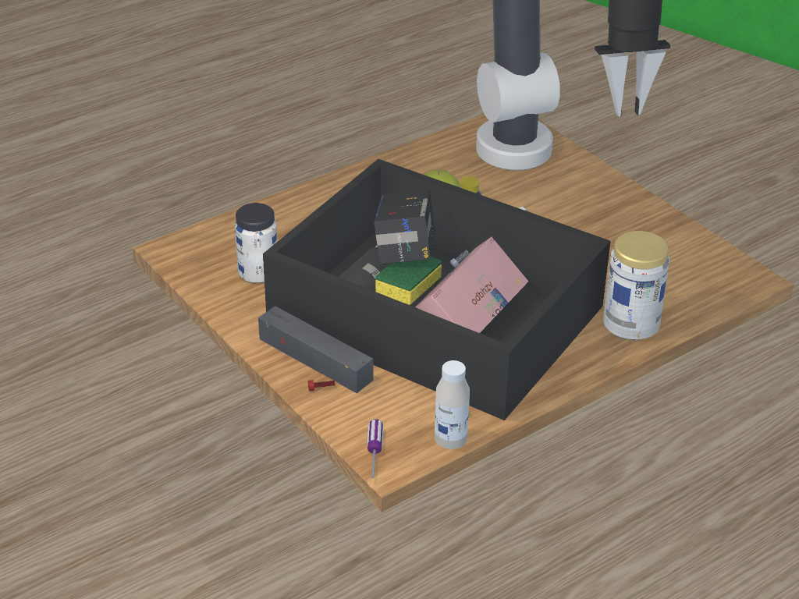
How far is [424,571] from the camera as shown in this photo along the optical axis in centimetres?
290.1

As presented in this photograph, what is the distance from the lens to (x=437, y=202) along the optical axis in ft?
7.404

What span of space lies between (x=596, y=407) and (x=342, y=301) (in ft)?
4.449

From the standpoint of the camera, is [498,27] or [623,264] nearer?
[623,264]

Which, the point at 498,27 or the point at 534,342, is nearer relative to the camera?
the point at 534,342

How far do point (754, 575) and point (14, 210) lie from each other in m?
2.112

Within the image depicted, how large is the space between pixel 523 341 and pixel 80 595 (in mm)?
1287

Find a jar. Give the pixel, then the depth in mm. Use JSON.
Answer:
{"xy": [253, 239], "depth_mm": 2181}

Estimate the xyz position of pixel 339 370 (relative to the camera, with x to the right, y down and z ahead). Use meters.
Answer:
(-0.084, 0.099, 2.042)

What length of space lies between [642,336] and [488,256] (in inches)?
9.92

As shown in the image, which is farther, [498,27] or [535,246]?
[498,27]

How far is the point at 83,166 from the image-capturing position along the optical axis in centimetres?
404.2

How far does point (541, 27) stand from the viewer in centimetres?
471.1

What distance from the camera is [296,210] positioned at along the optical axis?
2392mm

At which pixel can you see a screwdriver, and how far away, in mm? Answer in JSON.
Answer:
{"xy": [374, 439], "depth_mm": 1942}

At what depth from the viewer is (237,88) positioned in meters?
4.386

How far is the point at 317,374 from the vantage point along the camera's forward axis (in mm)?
2072

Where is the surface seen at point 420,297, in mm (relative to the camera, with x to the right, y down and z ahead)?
(31, -3, 2114)

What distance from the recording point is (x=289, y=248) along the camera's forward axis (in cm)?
212.8
